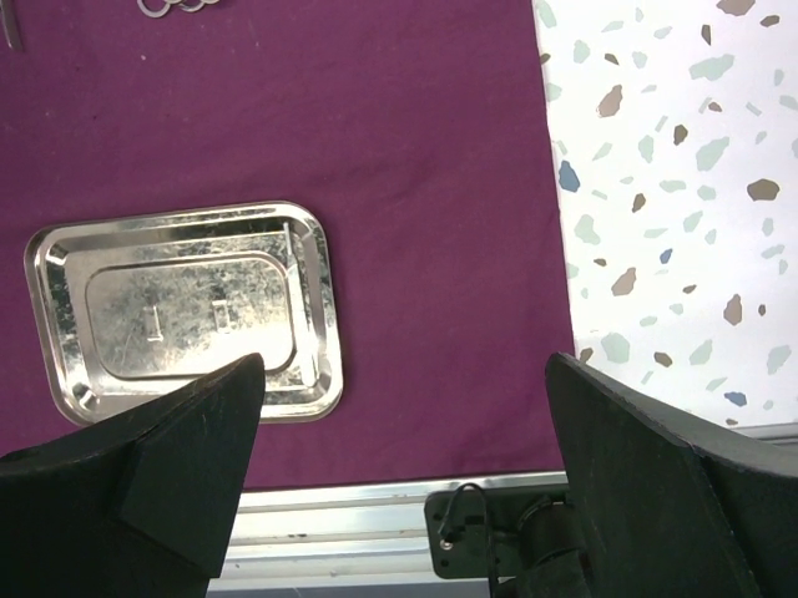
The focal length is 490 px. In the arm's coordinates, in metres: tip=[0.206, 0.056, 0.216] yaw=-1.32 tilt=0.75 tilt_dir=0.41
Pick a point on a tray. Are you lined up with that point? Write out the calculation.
Tray: at (147, 302)
Going straight down, the gripper lands at: (449, 293)
Gap right in the image ≈ -0.235 m
Gap up in the image ≈ -0.011 m
Image right, in the arm's axes = (cos(yaw), sin(yaw)) = (cos(-1.32), sin(-1.32)) = (0.248, -0.969)
Image up, in the arm's axes = (-sin(yaw), cos(yaw)) = (0.969, 0.248)
Move = gap right · image right + gap up · image up = -0.235 · (0.248, -0.969) + (-0.011) · (0.969, 0.248) = (-0.069, 0.225) m
Target = tip + move = (0.206, 0.056) + (-0.069, 0.225) = (0.137, 0.281) m
Length of the move = √((-0.069)² + 0.225²) = 0.235 m
Lined up (within 0.02 m)? 0.235 ≥ 0.02, so no
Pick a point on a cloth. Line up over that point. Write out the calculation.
Cloth: at (392, 117)
Going straight down, the gripper lands at: (449, 293)
Gap right in the image ≈ -0.040 m
Gap up in the image ≈ 0.121 m
Image right, in the arm's axes = (cos(yaw), sin(yaw)) = (cos(-1.32), sin(-1.32)) = (0.248, -0.969)
Image up, in the arm's axes = (-sin(yaw), cos(yaw)) = (0.969, 0.248)
Move = gap right · image right + gap up · image up = -0.040 · (0.248, -0.969) + 0.121 · (0.969, 0.248) = (0.107, 0.069) m
Target = tip + move = (0.206, 0.056) + (0.107, 0.069) = (0.313, 0.125) m
Length of the move = √(0.107² + 0.069²) = 0.127 m
Lined up before moving (within 0.02 m)? 0.127 ≥ 0.02, so no
